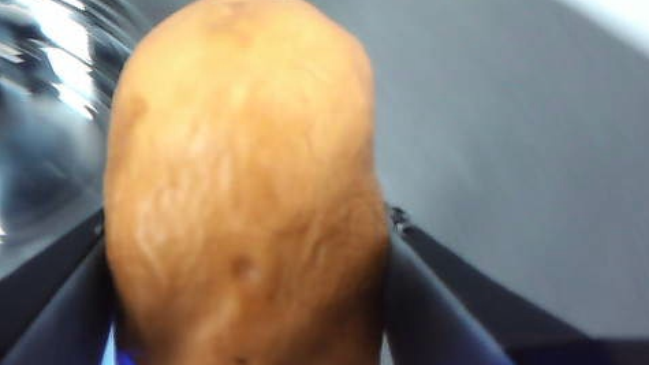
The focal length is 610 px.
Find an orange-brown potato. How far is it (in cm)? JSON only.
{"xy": [246, 231], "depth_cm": 9.1}
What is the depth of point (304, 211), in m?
0.093
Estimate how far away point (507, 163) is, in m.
0.590
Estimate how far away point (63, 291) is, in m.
0.093
